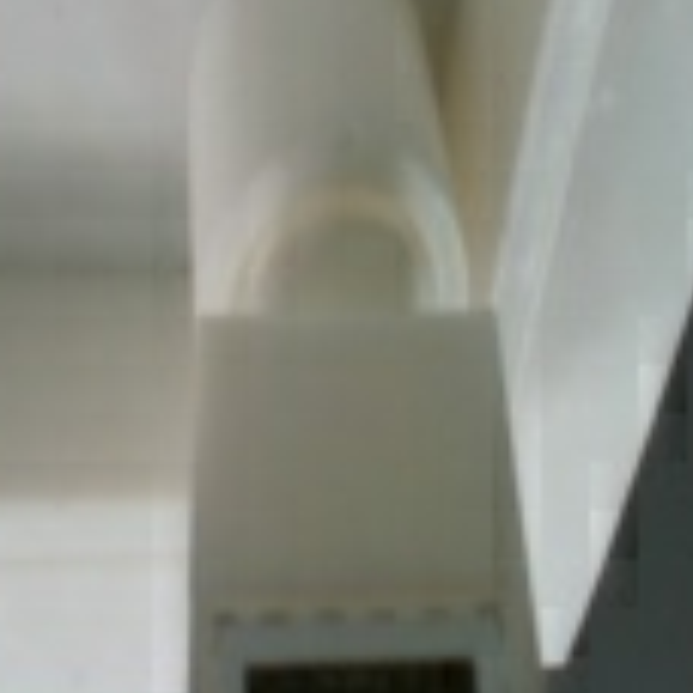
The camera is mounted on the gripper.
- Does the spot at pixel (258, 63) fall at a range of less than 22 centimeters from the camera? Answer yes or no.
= Yes
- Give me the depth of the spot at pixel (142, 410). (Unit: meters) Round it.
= 0.13
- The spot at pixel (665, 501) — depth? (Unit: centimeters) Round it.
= 19
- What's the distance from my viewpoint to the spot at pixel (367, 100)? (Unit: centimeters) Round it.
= 11
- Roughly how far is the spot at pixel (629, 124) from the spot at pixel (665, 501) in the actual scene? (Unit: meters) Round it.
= 0.09
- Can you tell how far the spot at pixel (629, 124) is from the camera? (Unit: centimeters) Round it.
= 11
